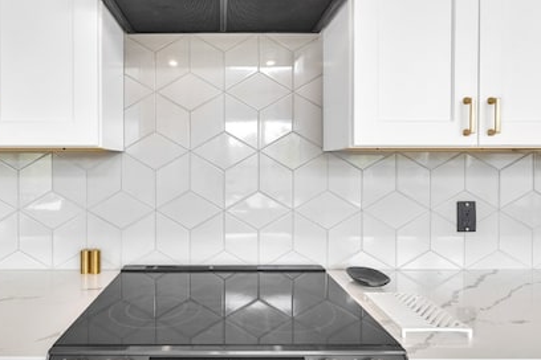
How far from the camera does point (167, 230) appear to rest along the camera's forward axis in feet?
5.38

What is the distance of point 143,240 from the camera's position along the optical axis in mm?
1630

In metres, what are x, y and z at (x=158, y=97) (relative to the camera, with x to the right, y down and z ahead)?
(-0.40, -0.30, 1.63)

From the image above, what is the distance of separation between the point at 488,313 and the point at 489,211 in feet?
1.96

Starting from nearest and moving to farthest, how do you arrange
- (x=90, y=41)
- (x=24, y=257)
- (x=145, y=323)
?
(x=145, y=323) < (x=90, y=41) < (x=24, y=257)

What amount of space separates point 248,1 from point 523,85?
0.82 meters

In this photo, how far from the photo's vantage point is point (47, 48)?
1246mm

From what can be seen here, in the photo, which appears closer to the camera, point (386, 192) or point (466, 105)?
point (466, 105)

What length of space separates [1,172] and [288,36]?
3.70ft

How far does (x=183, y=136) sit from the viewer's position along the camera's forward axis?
1.64 meters

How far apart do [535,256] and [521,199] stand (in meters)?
0.21

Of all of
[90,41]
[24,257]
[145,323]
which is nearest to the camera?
[145,323]

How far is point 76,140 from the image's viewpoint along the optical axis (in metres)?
1.27

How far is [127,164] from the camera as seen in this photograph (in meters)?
1.62

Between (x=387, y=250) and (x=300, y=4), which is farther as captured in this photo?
(x=387, y=250)

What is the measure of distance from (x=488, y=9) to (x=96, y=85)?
1124mm

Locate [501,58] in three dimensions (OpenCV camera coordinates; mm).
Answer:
(644, -343, 1403)

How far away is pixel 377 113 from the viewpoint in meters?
1.36

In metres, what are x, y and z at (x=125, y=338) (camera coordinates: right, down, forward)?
(-0.30, 0.33, 0.95)

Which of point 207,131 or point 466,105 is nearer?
point 466,105

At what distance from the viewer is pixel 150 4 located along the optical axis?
1345 mm

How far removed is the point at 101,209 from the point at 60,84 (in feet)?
1.70

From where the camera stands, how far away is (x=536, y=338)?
3.60ft
